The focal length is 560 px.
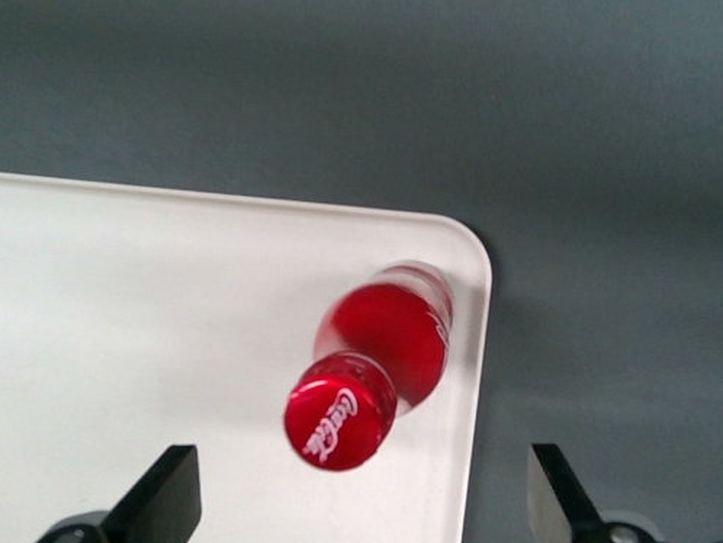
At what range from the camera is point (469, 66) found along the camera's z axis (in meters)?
0.31

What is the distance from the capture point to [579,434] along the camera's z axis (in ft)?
1.06

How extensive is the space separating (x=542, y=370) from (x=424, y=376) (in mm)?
147

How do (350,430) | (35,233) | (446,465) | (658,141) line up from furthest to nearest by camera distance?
1. (35,233)
2. (446,465)
3. (658,141)
4. (350,430)

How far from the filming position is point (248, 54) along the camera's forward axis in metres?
0.33

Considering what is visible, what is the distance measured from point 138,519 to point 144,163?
27.6 cm

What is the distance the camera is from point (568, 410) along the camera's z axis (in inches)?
12.71

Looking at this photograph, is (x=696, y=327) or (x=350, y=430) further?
(x=696, y=327)

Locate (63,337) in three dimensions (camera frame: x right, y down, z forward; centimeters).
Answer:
(-18.8, 4.2, 36.2)

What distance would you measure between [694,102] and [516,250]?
12.8 centimetres

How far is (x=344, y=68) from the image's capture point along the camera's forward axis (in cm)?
32.3

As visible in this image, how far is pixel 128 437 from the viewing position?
36.2 centimetres

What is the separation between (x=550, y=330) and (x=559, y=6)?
0.18 metres

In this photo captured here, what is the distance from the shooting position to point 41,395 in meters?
0.37

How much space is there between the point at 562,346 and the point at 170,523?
0.25m

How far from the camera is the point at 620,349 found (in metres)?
0.32

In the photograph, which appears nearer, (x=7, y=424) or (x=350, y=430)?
(x=350, y=430)

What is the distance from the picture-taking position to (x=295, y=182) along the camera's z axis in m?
0.33

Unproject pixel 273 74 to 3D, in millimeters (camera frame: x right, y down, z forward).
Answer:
(-51, -116, 329)

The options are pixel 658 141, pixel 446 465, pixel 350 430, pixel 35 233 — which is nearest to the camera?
pixel 350 430

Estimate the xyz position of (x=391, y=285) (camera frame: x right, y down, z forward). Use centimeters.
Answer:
(1.2, 0.5, 22.1)

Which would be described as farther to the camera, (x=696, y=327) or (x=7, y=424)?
(x=7, y=424)

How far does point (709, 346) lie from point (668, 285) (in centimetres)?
4.2
